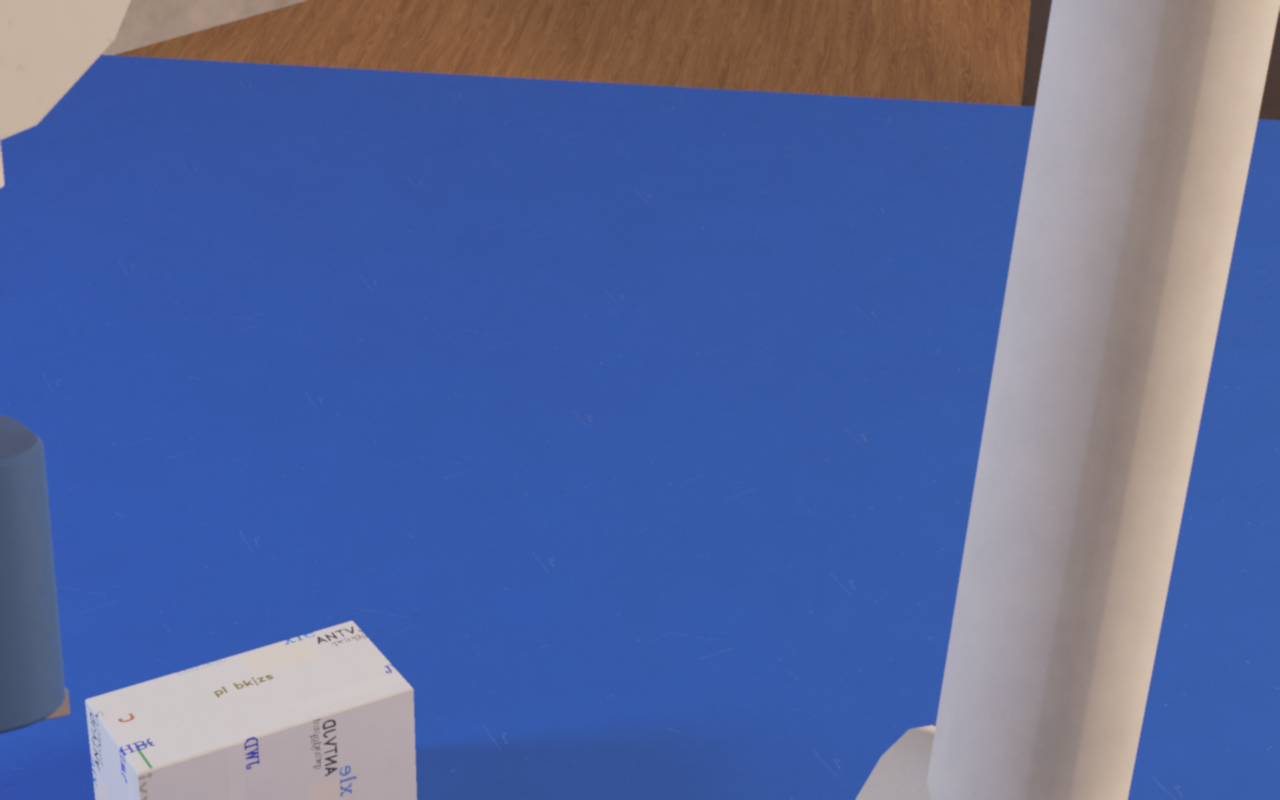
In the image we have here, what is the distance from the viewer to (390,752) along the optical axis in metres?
1.242

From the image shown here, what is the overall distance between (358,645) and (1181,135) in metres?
0.516

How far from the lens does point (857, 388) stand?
1.661 m

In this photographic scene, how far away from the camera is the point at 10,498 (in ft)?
1.636

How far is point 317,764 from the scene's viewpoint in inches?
48.14

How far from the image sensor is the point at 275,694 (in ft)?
4.024

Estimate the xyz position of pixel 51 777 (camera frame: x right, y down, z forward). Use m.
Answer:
(-0.286, 0.183, 1.298)

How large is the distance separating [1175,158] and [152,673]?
0.672m

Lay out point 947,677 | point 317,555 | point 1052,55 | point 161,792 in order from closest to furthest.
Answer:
point 1052,55 → point 947,677 → point 161,792 → point 317,555

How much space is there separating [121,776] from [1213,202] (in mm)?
561

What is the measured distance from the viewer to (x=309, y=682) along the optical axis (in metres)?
1.235

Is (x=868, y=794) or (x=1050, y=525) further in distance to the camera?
(x=868, y=794)

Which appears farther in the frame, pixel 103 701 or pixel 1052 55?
pixel 103 701

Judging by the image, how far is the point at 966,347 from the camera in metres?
1.712

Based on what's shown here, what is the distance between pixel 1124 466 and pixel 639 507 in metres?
0.600

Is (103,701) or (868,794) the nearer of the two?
(868,794)

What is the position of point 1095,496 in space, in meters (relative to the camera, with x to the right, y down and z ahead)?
(0.164, 0.035, 0.962)

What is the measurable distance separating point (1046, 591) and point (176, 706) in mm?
438

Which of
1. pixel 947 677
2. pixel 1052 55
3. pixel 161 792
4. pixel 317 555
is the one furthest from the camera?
pixel 317 555

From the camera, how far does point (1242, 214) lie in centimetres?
190.0

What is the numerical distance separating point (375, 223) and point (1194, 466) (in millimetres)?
608

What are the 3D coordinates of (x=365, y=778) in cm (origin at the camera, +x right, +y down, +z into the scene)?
(-12.8, 17.6, 124.1)

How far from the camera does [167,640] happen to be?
4.605ft
